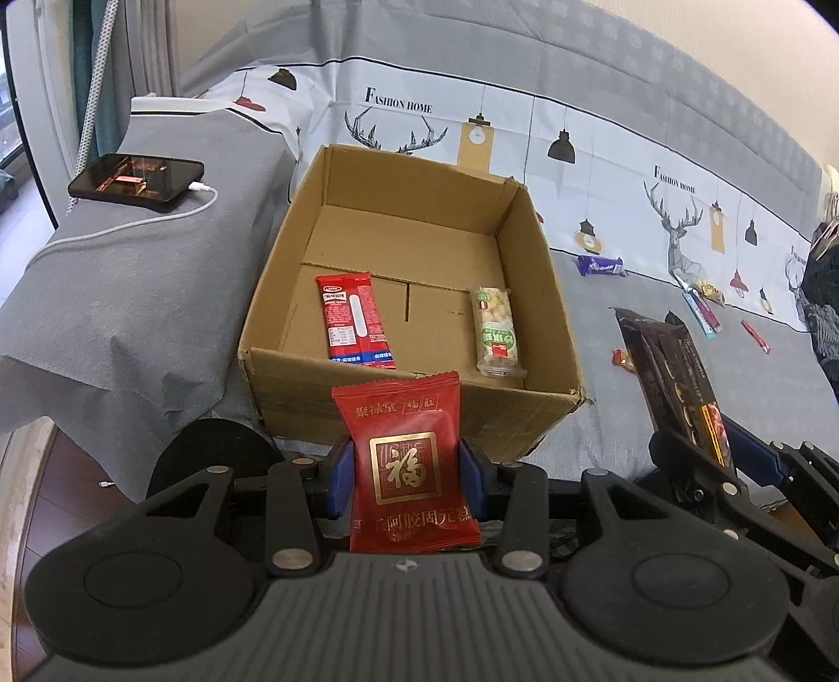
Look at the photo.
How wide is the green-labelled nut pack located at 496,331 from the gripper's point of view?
Somewhere near 2 inches.
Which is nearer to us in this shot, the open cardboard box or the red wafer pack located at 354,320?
I'd say the open cardboard box.
